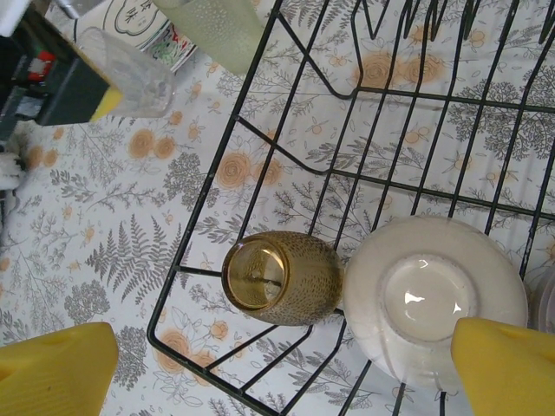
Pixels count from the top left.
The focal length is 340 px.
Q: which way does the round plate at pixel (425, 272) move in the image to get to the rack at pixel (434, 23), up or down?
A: Up.
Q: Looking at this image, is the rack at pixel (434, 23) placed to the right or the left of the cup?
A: Right.
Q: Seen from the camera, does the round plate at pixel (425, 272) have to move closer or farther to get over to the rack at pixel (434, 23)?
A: Farther.
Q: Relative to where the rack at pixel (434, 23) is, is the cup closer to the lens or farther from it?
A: Closer.
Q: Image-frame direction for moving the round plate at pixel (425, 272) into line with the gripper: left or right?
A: Left.
